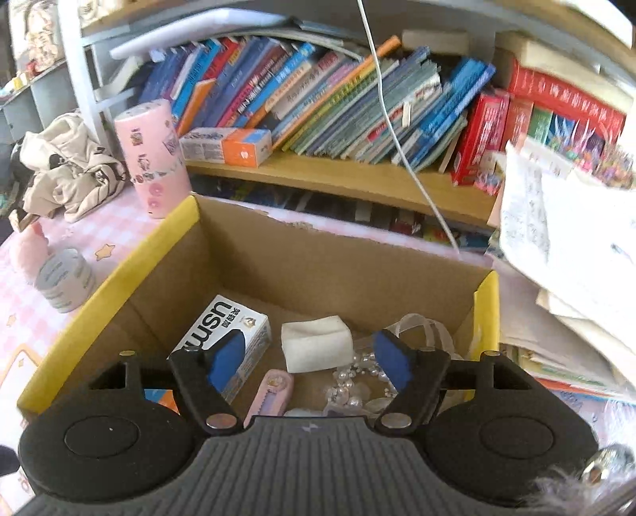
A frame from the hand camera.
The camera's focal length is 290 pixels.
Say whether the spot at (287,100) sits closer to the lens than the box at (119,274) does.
no
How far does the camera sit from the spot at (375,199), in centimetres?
Around 37.1 cm.
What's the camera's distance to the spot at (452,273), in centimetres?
Maybe 17.9 cm.
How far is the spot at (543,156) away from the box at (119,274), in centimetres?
Straight line: 45.5 cm.
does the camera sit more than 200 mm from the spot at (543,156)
yes
